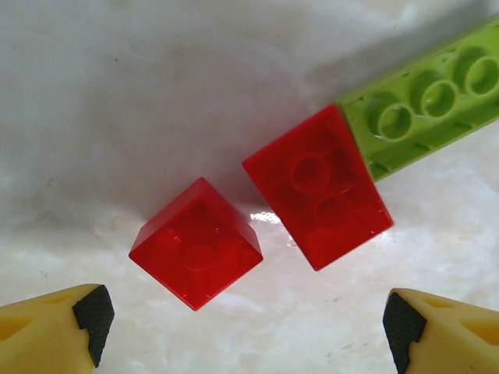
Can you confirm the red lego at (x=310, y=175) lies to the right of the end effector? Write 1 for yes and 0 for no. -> 1
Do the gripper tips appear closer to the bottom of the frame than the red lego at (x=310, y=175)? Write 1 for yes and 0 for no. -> 1
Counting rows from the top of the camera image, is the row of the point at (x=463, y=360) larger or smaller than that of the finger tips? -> Larger
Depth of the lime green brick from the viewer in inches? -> 4.1in
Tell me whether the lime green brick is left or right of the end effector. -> Right
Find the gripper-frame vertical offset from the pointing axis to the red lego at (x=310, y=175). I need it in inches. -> Up 1.3in
